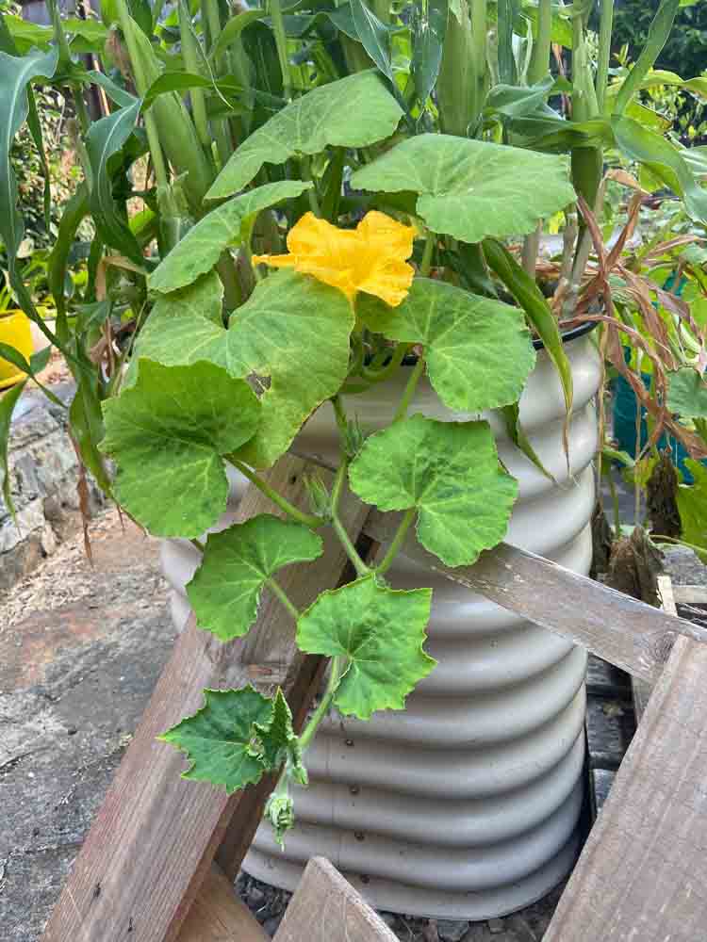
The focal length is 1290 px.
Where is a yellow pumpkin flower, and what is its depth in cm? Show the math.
Position in the image: (351, 255)
Endpoints: (254, 255), (411, 267)
Size in the image = sqrt((411 - 254)^2 + (267 - 255)^2) = 157 px
Real size: about 16.8 cm
Depth = focal length * real size / size in the image = 1290 * 16.8 / 157 = 138.0 cm
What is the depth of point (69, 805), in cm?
246.7
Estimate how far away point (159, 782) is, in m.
1.53
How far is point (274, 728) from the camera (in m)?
1.22
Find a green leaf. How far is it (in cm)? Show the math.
Position in the image: (472, 185)
Endpoints: (359, 170), (574, 198)
Size in the image = sqrt((574 - 359)^2 + (198 - 170)^2) = 217 px
Real size: about 23.2 cm
Depth = focal length * real size / size in the image = 1290 * 23.2 / 217 = 137.9 cm
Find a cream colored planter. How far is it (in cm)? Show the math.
Position in the image: (468, 718)
Endpoints: (407, 911), (544, 355)
Size in the image = sqrt((544 - 407)^2 + (911 - 355)^2) = 573 px
Real size: about 83.6 cm
Depth = focal length * real size / size in the image = 1290 * 83.6 / 573 = 188.2 cm
